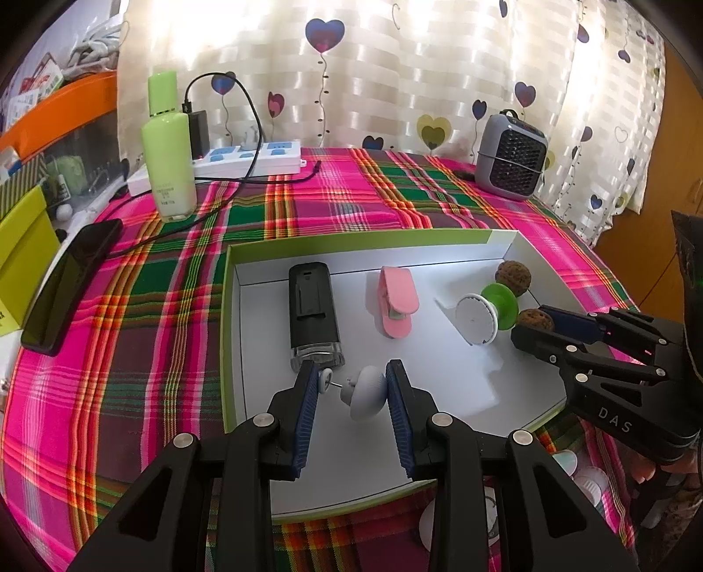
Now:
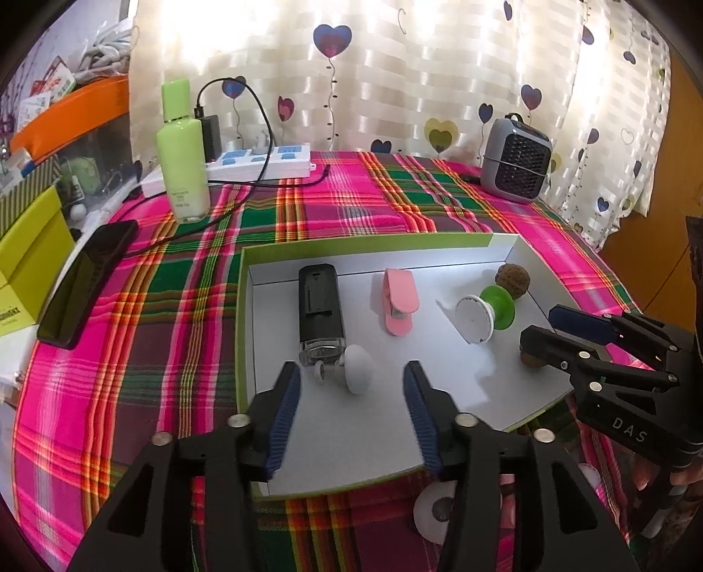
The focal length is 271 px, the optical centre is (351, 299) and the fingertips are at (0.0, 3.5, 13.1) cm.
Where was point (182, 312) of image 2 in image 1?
[166, 315]
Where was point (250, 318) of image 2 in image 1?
[237, 321]
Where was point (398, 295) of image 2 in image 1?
[396, 294]
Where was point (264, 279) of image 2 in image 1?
[252, 279]
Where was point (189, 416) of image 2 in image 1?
[174, 429]
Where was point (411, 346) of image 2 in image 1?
[410, 349]
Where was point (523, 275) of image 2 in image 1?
[524, 272]
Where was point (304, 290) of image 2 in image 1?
[295, 291]
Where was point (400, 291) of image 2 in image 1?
[398, 290]
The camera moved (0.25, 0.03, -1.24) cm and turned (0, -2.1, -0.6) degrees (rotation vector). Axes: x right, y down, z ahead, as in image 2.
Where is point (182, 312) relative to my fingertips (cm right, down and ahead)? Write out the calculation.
In image 1: (166, 315)
Lens distortion: too large to triangulate
Depth by eye ≈ 17.0 cm
Right of the camera ≈ -12.3 cm
Down from the camera ≈ 1.0 cm
From the fingertips = (right, down, depth) - fingertips = (-12.3, 1.0, 17.0) - (0.0, 3.5, 13.1) = (-12.3, -2.5, 3.9) cm
Between the fingers? no
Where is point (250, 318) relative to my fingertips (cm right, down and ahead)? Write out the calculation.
In image 1: (237, 321)
Lens distortion: small
Corrected for the turn = (237, 321) rotated by (0, 2.1, 0.6) degrees = (248, 320)
Disparity in x = 248 - 250 = -2 px, too small to triangulate
Depth by eye ≈ 16.4 cm
Right of the camera ≈ -6.4 cm
Down from the camera ≈ 1.2 cm
From the fingertips = (right, down, depth) - fingertips = (-6.4, 1.2, 16.4) - (0.0, 3.5, 13.1) = (-6.4, -2.3, 3.3) cm
Between the fingers? no
